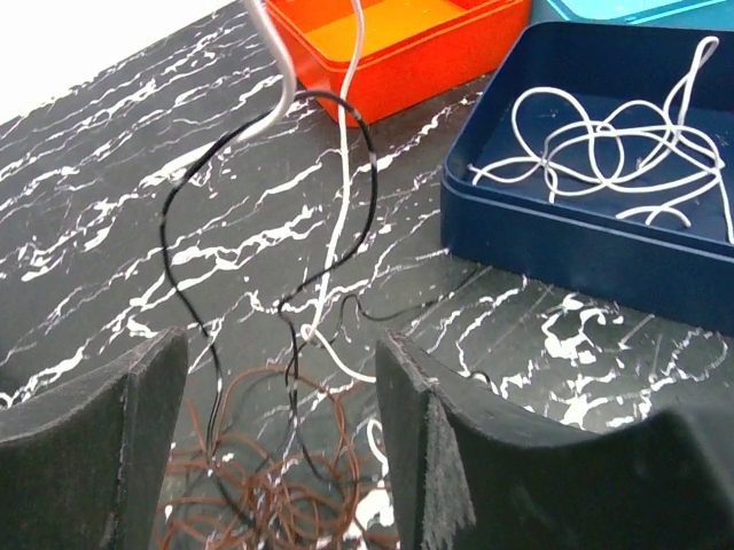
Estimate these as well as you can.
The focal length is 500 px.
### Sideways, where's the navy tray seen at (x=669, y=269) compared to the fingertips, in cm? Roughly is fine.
right by 19

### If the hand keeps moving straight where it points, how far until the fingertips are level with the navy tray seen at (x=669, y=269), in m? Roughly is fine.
0.07

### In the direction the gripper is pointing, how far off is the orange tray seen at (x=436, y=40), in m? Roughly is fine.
0.31

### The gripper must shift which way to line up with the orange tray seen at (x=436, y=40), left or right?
right

